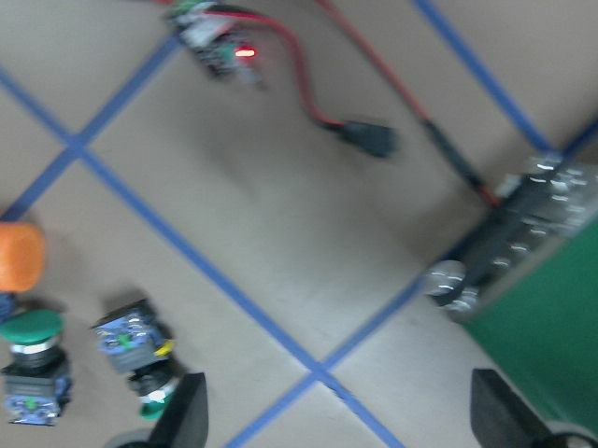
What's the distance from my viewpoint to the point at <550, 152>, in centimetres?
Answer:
31.3
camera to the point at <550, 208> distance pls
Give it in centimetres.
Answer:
27.6
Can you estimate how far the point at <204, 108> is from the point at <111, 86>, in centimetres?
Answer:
6.3
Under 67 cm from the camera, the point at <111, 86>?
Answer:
yes
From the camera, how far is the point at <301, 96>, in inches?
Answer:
11.7
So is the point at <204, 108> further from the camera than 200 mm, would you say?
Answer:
yes
